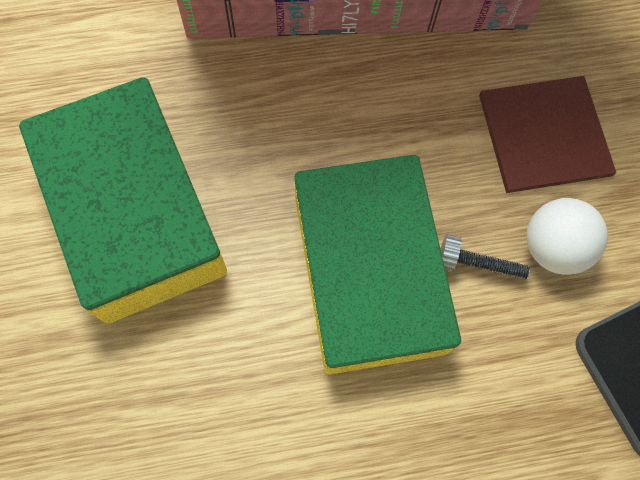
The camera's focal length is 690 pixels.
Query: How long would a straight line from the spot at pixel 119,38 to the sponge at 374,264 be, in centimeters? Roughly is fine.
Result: approx 21 cm
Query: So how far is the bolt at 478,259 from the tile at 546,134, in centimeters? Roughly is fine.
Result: Straight line: 9 cm.
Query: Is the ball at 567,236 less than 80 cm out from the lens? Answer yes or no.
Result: Yes
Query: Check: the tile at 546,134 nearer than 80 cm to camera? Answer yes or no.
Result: Yes
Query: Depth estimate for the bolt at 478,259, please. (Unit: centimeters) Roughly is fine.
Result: Close to 36 cm.
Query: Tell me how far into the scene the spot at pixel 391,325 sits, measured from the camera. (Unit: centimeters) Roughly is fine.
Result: About 33 cm.
